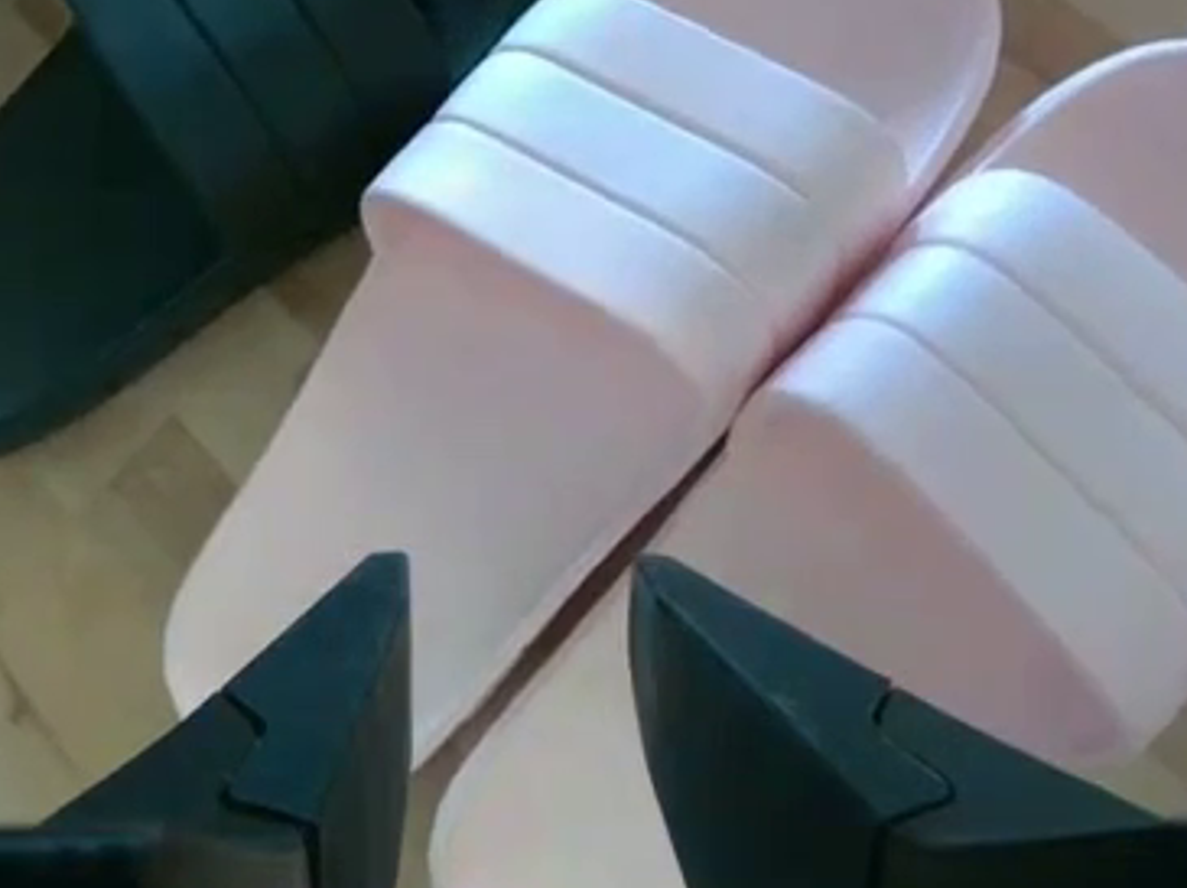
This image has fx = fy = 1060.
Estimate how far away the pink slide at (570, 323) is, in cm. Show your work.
True size ≈ 9.2 cm
Opposite edges: (388, 167), (712, 444)
Size in pixels = √((712 - 388)² + (444 - 167)²) = 426 px
Depth = focal length × true size / size in pixels = 1060 × 9.2 / 426 = 22.9 cm
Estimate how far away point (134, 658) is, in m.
0.296
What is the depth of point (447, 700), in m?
0.246
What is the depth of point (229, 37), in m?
0.248
